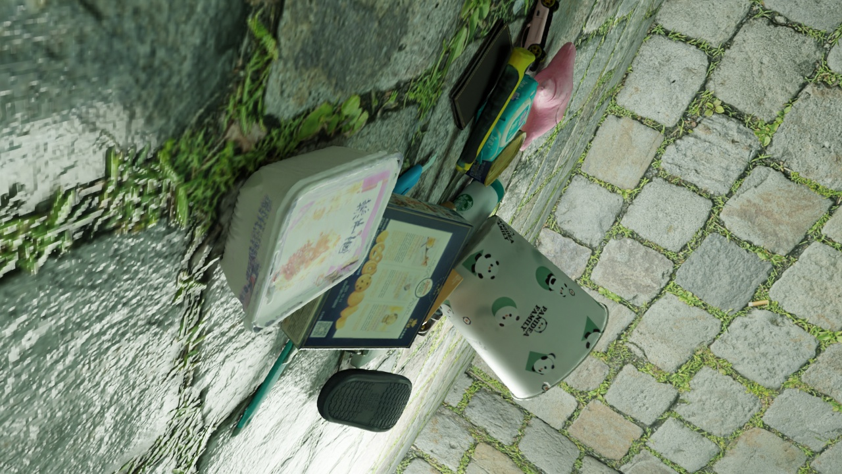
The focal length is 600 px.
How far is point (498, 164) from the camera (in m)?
0.984
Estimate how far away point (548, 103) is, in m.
1.065
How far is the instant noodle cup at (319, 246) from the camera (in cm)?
50.2
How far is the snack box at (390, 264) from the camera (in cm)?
68.2
